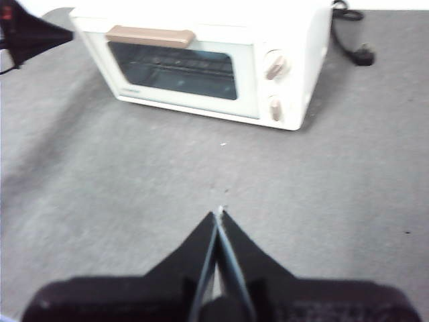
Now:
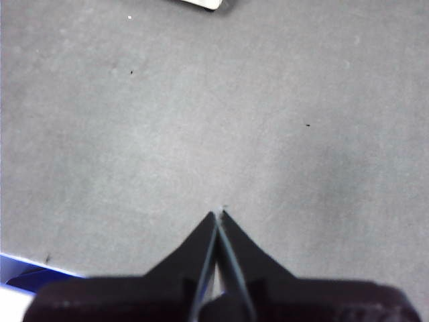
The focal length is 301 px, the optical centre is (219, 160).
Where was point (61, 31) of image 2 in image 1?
[171, 161]
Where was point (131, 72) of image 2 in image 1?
[226, 191]
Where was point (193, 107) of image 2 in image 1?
[283, 219]
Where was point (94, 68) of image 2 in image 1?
[196, 189]
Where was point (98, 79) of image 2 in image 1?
[200, 199]
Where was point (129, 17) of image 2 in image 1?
[223, 143]
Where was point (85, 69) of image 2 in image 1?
[189, 191]
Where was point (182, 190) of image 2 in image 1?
hidden
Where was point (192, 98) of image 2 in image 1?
[282, 210]
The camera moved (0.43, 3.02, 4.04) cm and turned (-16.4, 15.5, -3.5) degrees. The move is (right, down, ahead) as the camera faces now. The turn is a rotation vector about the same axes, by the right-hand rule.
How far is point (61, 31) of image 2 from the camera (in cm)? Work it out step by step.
In image 1: (171, 161)
Lens distortion: small
With the camera's turn undone = (171, 161) rotated by (16.4, -15.5, 3.5) degrees = (79, 62)
Shift in y = 62 - 31 = 31 px
Pixels from centre = 62 - 160 = -98 px
Depth = (focal length × move down - pixels from centre × move ahead) / shift = (301 × 3.02 - (-98) × 4.04) / 31 = (909.02 - (-395.92)) / 31 = 1304.94 / 31 = 42.1 cm
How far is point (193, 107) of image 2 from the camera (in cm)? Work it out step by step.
In image 1: (283, 219)
Lens distortion: small
With the camera's turn undone = (283, 219) rotated by (16.4, -15.5, 3.5) degrees = (199, 132)
Shift in y = 132 - 107 = 25 px
Pixels from centre = 132 - 160 = -28 px
Depth = (focal length × move down - pixels from centre × move ahead) / shift = (301 × 3.02 - (-28) × 4.04) / 25 = (909.02 - (-113.12)) / 25 = 1022.14 / 25 = 40.9 cm
